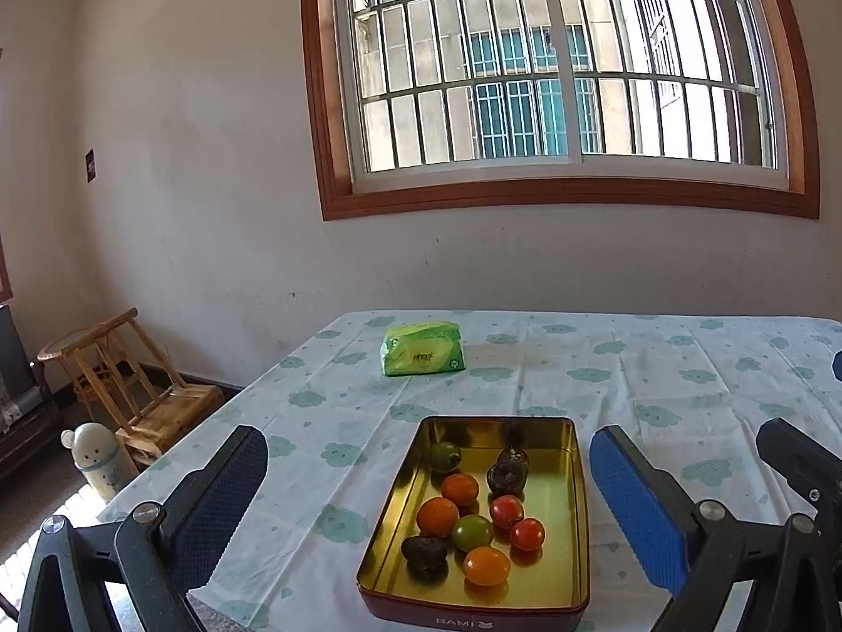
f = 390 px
Question: Which fits the blank to make this false, closer to or farther from: 'the green tomato near (474, 531) is ___ the camera than the green tissue pack'?
Answer: farther from

Question: Pushing the green tissue pack over toward the white bear-shaped bottle near (119, 469): right or left, camera view?
Answer: left

Question: In the camera's view, which way would the white bear-shaped bottle near (119, 469) need to slide to line up with the green tissue pack: left or right?
Answer: right

Question: Suppose you list the objects from nearest to farthest relative to the camera. Is the green tomato near (474, 531) listed later than the green tissue pack?
Answer: no

Question: If fog creeps into the image from the bottom edge, which of the green tomato near (474, 531) or the green tissue pack is swallowed first?
Answer: the green tomato

Question: Reading the image line by line, starting at the top like a page of text, which of the green tissue pack or the green tomato near (474, 531) comes earlier?
Answer: the green tissue pack

